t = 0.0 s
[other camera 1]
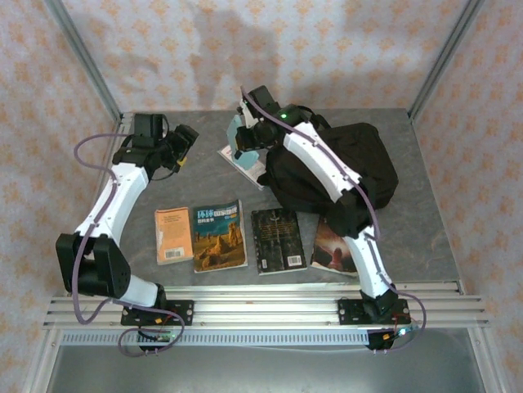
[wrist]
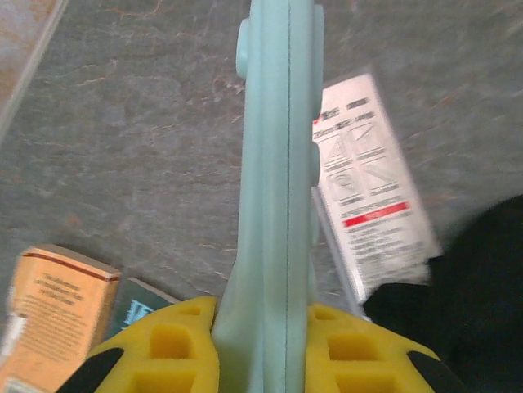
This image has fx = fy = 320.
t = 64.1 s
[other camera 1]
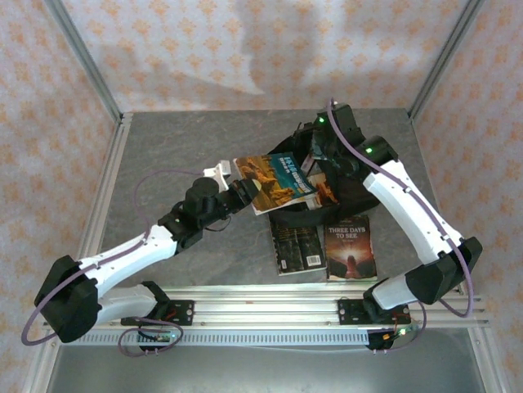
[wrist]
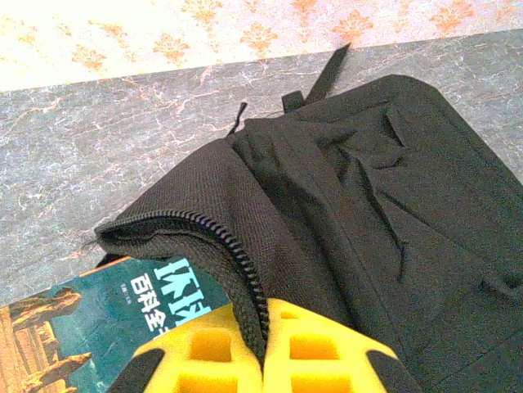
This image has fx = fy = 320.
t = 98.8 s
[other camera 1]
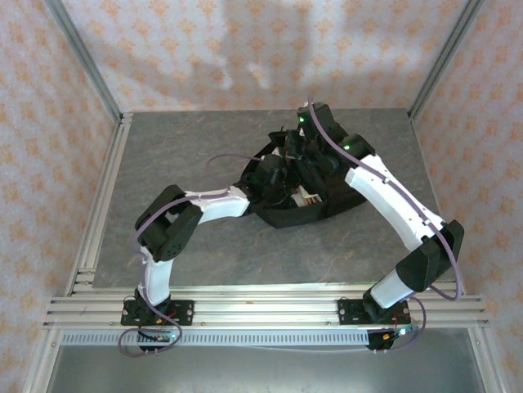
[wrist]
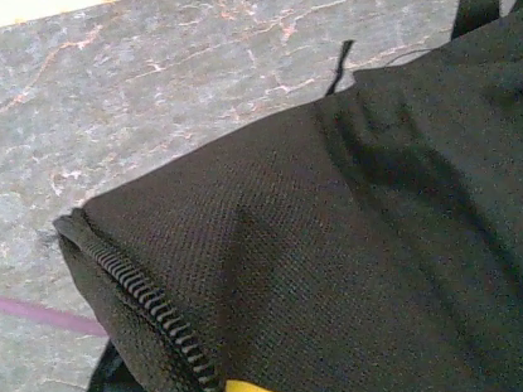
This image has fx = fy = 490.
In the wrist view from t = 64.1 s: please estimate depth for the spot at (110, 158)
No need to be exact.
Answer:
The depth is 19 inches.
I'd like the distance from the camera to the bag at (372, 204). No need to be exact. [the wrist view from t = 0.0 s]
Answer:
It's roughly 11 inches from the lens.
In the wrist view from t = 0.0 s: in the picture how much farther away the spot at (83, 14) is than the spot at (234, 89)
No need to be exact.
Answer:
It's 3 inches farther away.
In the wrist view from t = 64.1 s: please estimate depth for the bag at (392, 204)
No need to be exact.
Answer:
It's about 14 inches away.
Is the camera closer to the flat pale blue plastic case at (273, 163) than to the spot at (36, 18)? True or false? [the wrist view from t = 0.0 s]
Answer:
true
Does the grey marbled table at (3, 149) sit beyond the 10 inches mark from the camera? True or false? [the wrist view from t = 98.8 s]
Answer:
true
